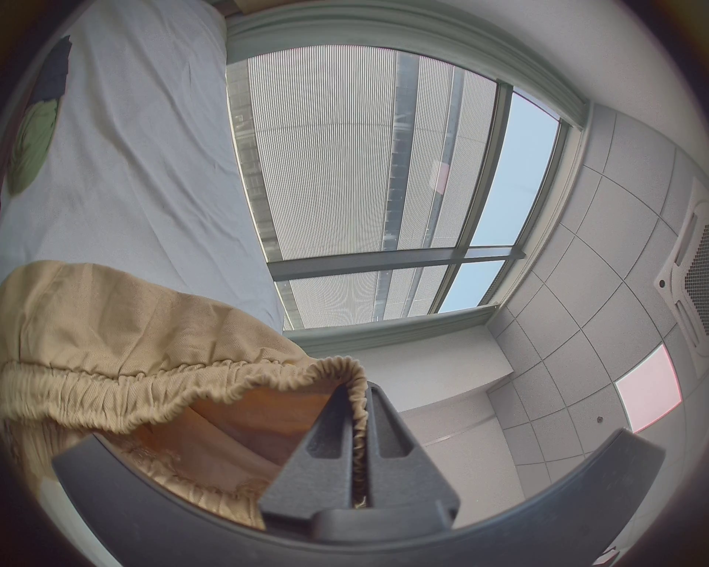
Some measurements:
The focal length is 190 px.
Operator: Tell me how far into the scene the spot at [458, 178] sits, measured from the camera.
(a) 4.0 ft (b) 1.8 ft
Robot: (a)
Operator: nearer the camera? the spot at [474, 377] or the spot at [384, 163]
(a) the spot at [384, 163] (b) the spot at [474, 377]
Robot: (a)
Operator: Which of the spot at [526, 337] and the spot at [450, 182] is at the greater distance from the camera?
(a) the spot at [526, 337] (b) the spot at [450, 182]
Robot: (a)
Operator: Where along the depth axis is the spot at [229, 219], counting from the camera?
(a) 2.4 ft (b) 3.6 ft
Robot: (a)
